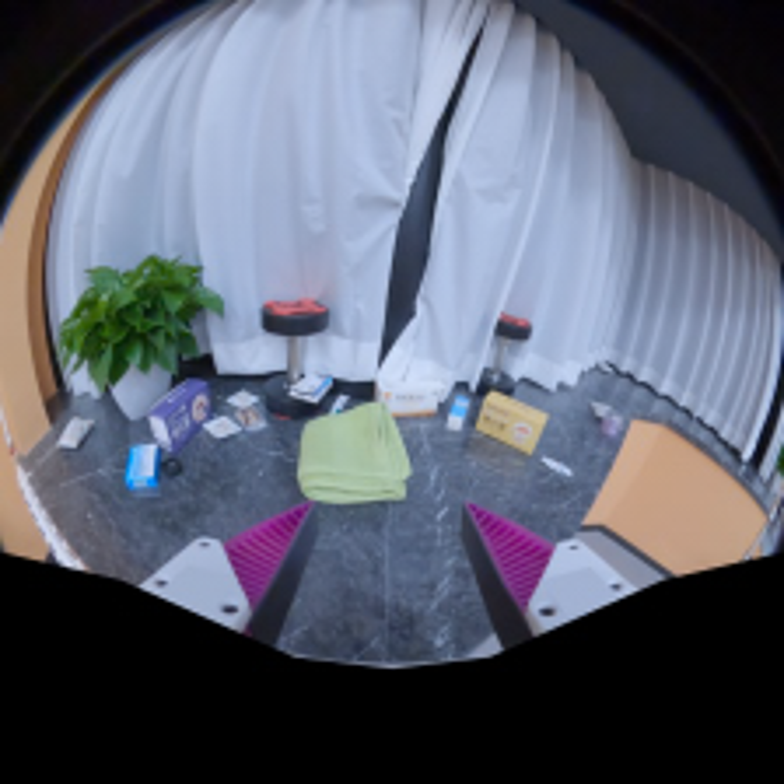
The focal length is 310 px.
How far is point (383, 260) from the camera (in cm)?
66.0
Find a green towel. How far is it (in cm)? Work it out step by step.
Position in the image: (358, 456)
Endpoints: (302, 453), (404, 453)
Size in the image = 404 − 302 = 102 px
Actual size ≈ 19.4 cm
Distance = focal length × actual size / size in the image = 310 × 19.4 / 102 = 59.0 cm
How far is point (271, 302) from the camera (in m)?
0.669
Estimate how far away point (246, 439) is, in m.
0.631
